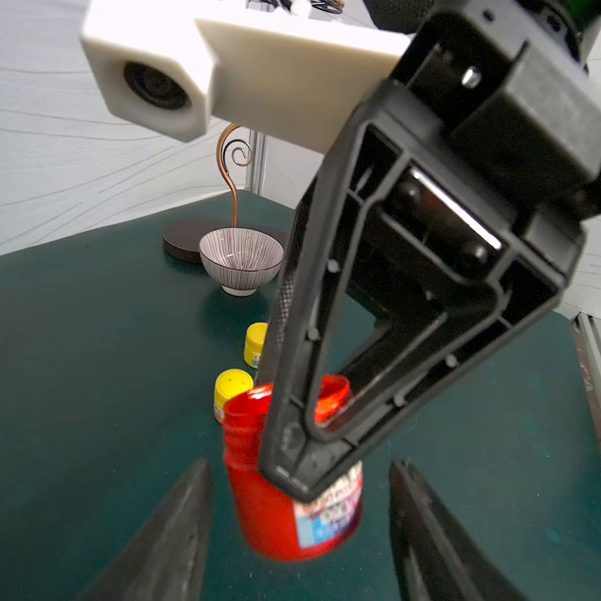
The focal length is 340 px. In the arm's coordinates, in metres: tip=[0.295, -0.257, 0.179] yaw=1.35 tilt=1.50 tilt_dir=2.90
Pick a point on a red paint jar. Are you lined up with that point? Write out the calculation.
Red paint jar: pixel (281, 510)
Spot straight below the gripper: (305, 481)
Gap right in the image ≈ -0.007 m
Gap up in the image ≈ -0.010 m
Image right, in the arm's axes = (cos(yaw), sin(yaw)) = (cos(1.35), sin(1.35)) = (0.219, 0.976)
Image up, in the arm's axes = (-sin(yaw), cos(yaw)) = (-0.976, 0.219)
Move = gap right · image right + gap up · image up = -0.007 · (0.219, 0.976) + (-0.010) · (-0.976, 0.219) = (0.008, -0.009) m
Target = tip + move = (0.295, -0.257) + (0.008, -0.009) = (0.303, -0.266) m
Distance to move = √(0.008² + (-0.009)²) = 0.012 m
Lined up (within 0.02 m)? 0.012 < 0.02, so yes
